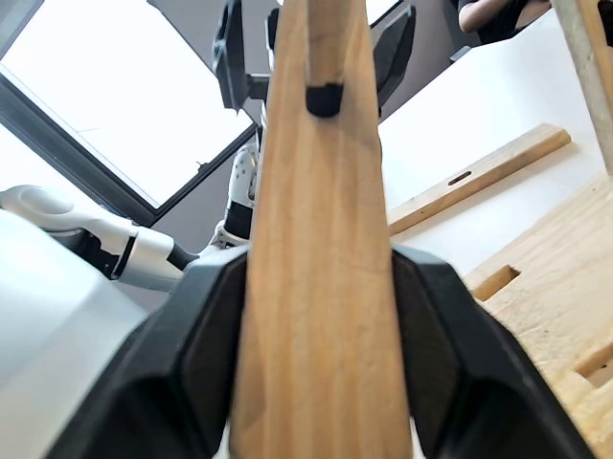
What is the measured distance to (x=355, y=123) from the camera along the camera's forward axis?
0.098 metres

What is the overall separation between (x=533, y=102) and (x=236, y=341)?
0.527 metres

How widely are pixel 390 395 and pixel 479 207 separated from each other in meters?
0.327

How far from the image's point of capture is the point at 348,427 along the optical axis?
0.066m

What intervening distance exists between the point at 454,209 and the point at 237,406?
35.7 cm

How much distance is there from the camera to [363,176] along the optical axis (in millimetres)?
92

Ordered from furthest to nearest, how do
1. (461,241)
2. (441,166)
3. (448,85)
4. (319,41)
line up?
1. (448,85)
2. (441,166)
3. (461,241)
4. (319,41)

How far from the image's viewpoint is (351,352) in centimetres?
7.2

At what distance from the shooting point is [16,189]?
30.3 centimetres

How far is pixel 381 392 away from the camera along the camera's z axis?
2.69 inches

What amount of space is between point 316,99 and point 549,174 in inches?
12.49

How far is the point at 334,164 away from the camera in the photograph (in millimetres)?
94

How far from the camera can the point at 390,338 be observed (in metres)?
0.073

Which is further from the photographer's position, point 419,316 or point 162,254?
point 162,254

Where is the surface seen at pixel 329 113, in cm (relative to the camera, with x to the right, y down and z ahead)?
(0.6, -4.4, 9.9)

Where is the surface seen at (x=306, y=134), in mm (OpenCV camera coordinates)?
(-2, -37, 98)

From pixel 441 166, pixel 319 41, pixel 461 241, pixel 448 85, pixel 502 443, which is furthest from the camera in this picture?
pixel 448 85

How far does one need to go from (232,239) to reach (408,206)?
239 mm

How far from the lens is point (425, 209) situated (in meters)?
0.376

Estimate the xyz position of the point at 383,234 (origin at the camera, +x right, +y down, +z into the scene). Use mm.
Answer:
(21, -3, 85)

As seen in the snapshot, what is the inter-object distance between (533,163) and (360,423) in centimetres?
37.6

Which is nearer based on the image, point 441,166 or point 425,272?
point 425,272

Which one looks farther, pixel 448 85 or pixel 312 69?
pixel 448 85
